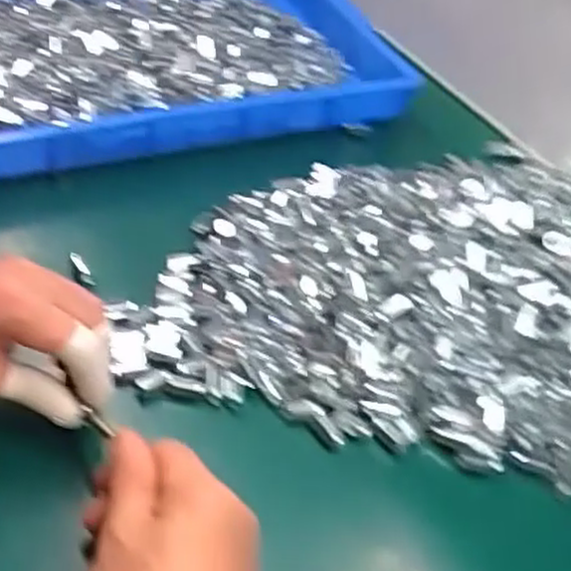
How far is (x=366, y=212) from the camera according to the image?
21.87 inches

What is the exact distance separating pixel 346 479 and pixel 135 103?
338 millimetres

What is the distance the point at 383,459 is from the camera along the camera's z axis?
475mm

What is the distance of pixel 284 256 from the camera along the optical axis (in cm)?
54.0

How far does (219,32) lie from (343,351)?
15.13 inches

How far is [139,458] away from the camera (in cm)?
37.7

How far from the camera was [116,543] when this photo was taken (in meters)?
0.334

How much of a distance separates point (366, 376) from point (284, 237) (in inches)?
4.83

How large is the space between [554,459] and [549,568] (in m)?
0.065

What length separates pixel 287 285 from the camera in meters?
0.521

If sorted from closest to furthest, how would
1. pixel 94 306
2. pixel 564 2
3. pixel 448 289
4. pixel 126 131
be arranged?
pixel 94 306 < pixel 448 289 < pixel 126 131 < pixel 564 2

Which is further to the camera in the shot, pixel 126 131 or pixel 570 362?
pixel 126 131

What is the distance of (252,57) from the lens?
725mm

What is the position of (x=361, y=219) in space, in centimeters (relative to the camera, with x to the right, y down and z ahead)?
(5.2, -4.6, 55.1)

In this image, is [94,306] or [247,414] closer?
[94,306]

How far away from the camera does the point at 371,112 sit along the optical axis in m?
0.703

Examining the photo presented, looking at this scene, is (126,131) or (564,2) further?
(564,2)

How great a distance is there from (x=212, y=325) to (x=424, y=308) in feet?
0.445

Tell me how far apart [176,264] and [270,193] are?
103 mm

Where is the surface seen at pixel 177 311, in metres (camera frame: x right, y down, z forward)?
(-0.071, 0.017, 0.511)

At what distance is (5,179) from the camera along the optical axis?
576mm

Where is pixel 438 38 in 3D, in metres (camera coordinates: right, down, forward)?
(0.230, -0.377, 1.228)

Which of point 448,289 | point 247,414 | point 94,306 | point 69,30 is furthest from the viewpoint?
point 69,30
